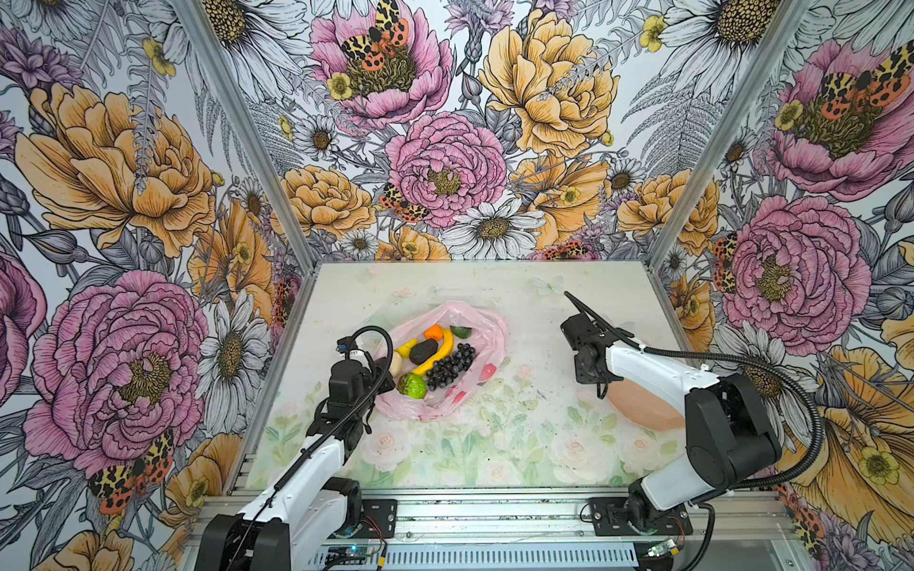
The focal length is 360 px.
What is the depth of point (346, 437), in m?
0.615
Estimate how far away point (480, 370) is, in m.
0.909
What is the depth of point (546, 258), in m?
1.283
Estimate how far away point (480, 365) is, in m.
0.926
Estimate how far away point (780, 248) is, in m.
0.778
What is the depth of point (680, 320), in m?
1.141
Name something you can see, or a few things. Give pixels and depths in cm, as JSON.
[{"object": "dark green fake fruit", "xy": [463, 332], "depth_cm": 101.1}, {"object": "dark fake grape bunch", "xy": [442, 372], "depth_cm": 93.0}, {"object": "yellow fake lemon", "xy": [404, 350], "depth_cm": 96.4}, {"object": "dark brown fake fruit", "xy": [422, 351], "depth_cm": 96.5}, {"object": "yellow fake banana", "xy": [449, 339], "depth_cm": 101.2}]
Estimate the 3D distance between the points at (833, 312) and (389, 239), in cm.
110.9
